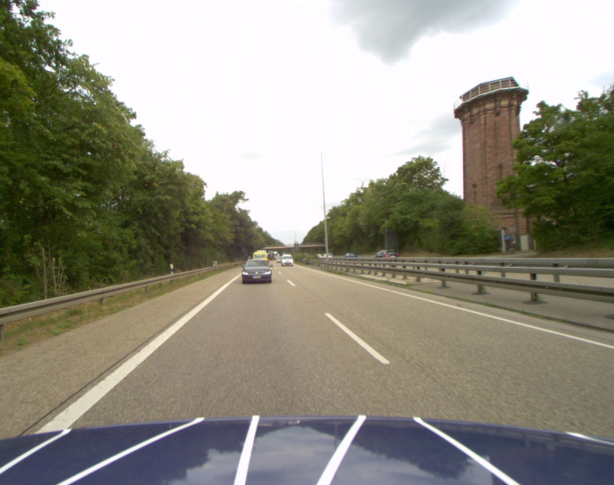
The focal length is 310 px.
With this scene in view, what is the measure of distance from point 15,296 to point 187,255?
2392cm

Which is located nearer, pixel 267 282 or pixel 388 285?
pixel 388 285

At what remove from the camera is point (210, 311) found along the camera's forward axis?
9441mm

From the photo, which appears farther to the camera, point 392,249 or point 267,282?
point 392,249

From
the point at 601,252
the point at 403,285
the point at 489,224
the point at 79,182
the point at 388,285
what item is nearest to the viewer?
the point at 79,182

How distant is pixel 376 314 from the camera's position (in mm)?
9003

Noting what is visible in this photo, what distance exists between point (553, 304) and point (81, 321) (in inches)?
497

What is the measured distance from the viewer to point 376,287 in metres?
16.2

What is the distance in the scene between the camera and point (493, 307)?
958 cm

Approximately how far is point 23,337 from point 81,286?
869 cm

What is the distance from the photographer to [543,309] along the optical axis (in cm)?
894

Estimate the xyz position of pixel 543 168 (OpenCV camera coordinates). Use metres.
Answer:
(16.89, -5.27, 26.66)

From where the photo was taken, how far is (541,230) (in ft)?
102

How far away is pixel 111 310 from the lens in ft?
29.8

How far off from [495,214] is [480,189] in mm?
4156

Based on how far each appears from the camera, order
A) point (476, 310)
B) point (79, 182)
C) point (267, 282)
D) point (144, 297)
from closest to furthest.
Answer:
1. point (476, 310)
2. point (79, 182)
3. point (144, 297)
4. point (267, 282)

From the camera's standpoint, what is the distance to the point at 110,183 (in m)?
12.1

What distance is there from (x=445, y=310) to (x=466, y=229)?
122ft

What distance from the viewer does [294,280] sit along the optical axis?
2095cm

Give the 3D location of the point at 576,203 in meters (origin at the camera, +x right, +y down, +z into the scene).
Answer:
(20.67, -2.95, 28.84)

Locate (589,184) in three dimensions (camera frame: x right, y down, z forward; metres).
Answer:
(19.29, -3.96, 25.94)

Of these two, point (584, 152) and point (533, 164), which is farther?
point (533, 164)

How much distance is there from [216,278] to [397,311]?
1720cm
